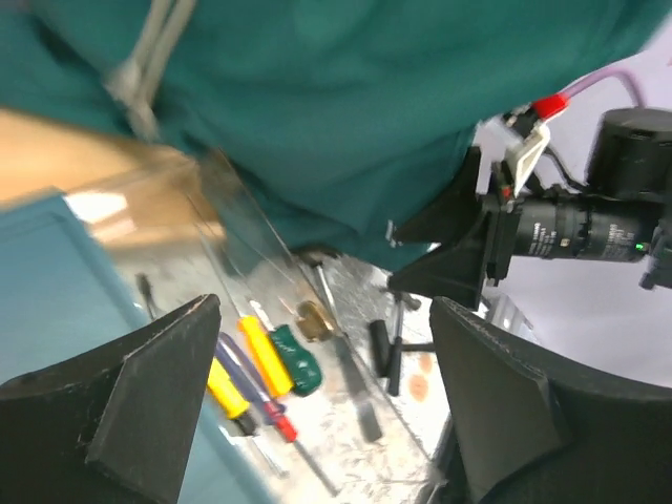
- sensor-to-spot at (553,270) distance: 68 centimeters
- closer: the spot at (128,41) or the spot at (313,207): the spot at (128,41)
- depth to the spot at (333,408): 47 centimeters
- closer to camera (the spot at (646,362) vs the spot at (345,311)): the spot at (345,311)
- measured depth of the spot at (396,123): 29 centimeters
